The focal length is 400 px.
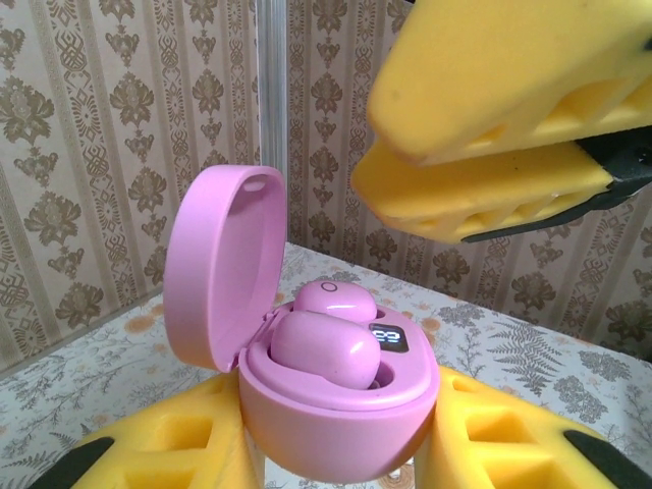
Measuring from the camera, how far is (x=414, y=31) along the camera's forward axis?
0.06 meters

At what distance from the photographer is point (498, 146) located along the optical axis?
65 mm

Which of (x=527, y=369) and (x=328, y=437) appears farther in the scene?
(x=527, y=369)

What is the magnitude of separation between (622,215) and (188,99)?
677 millimetres

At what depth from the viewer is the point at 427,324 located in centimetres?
60.7

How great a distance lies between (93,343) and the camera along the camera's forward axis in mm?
536

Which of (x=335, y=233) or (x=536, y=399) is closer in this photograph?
(x=536, y=399)

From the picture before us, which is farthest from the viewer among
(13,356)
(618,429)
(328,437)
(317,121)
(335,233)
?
(335,233)

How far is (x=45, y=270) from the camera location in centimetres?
52.3

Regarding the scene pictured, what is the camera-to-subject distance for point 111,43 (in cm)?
51.7

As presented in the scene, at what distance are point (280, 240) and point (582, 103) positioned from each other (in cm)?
7.6

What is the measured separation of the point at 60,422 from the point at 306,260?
452 mm

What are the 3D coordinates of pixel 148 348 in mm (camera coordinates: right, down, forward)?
(-245, 140, 533)

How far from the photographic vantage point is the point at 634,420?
0.46 metres

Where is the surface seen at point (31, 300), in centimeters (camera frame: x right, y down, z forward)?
(-39.3, 7.2, 51.8)

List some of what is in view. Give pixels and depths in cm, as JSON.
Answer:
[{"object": "pink charging case", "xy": [346, 418], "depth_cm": 6.0}]

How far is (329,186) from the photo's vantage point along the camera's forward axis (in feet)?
2.65

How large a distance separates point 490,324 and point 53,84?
0.68 m
